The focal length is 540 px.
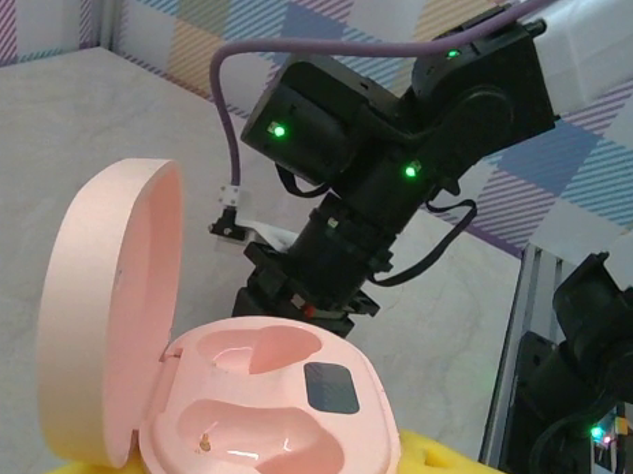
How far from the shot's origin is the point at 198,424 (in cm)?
7.8

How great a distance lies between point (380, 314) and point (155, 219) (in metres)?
0.455

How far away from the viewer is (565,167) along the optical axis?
2.337 feet

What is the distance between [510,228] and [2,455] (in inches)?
26.41

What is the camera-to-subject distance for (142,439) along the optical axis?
0.236 feet

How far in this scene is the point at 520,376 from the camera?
510 millimetres

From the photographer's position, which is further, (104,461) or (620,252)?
(620,252)

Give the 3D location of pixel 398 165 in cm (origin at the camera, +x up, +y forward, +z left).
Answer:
(4.3, 33.5, -4.9)

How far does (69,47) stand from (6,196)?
0.444m

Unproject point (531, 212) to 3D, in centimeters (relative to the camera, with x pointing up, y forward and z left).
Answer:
(3.2, 75.0, -28.6)

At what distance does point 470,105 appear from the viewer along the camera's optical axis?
29.7 cm

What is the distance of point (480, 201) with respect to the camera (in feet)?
2.528

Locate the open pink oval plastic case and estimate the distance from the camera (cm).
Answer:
(275, 436), 7.9 cm

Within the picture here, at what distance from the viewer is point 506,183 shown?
74.8cm

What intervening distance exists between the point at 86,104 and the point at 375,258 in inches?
19.65

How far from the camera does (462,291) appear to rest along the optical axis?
0.614 m

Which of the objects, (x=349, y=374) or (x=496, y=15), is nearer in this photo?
(x=349, y=374)

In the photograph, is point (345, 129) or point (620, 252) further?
point (620, 252)
